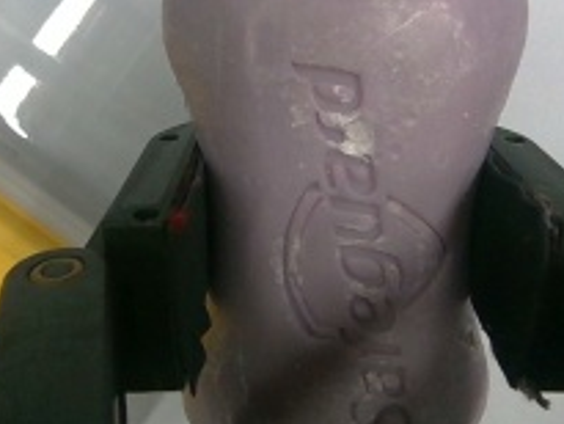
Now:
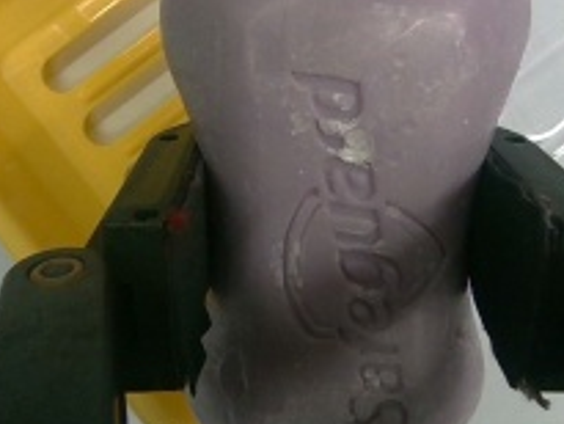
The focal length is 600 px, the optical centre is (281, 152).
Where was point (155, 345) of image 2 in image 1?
on the gripper
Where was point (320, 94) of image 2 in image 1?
moved
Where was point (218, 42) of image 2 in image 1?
moved
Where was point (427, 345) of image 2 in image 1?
moved
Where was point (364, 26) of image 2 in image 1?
moved
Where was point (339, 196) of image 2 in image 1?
moved
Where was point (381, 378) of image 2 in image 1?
moved
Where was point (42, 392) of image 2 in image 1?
on the gripper
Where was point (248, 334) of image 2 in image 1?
on the gripper
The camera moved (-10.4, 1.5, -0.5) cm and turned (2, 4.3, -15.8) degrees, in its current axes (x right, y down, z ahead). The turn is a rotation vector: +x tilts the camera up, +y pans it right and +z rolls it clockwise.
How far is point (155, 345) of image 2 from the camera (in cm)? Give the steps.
Same point in image 1: it moves with the camera, so can't triangulate
Depth ≈ 7.4 cm
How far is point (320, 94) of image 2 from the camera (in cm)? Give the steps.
Same point in image 1: it moved, so can't triangulate
Depth ≈ 7.2 cm
